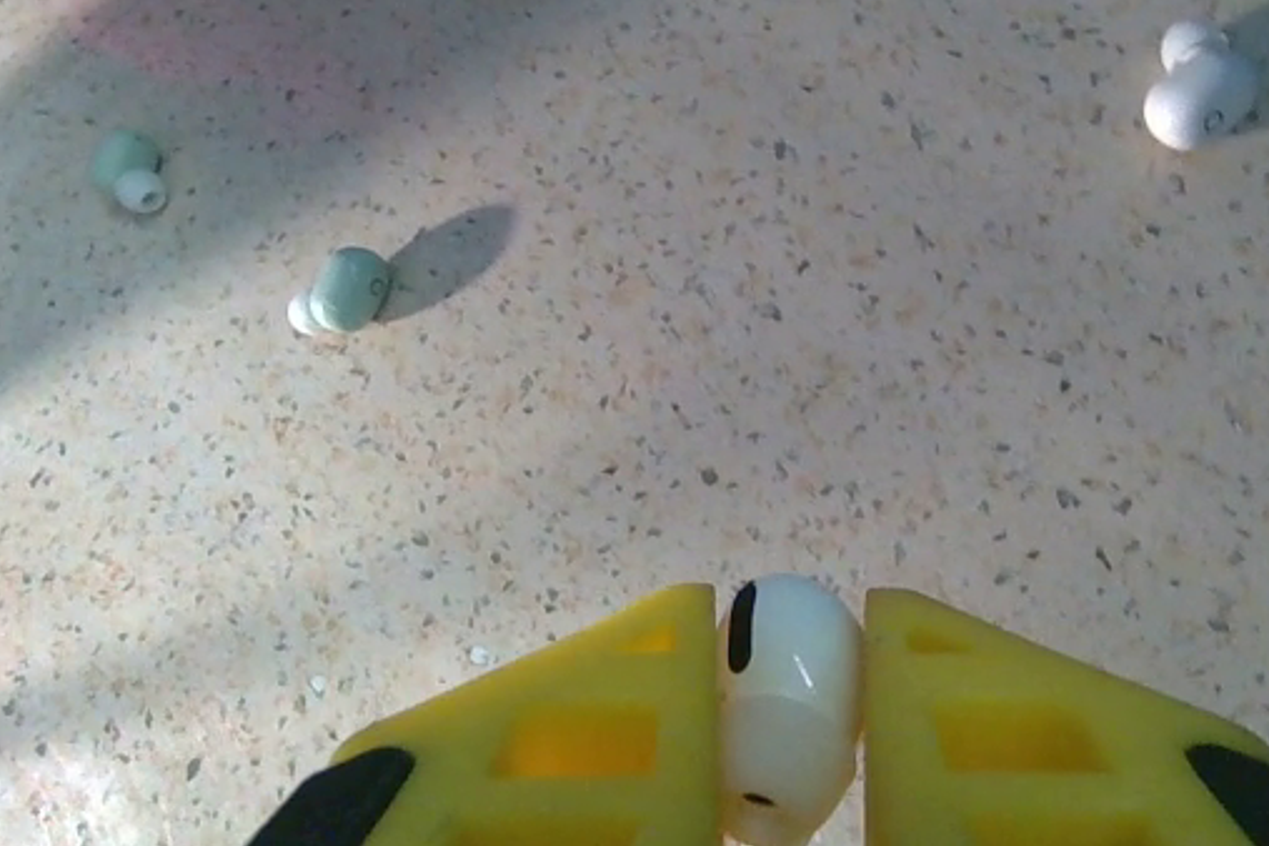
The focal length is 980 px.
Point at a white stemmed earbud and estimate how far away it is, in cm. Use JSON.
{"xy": [1202, 101], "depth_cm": 18.2}
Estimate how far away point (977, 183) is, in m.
0.20
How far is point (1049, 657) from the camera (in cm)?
7.5
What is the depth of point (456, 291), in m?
0.24
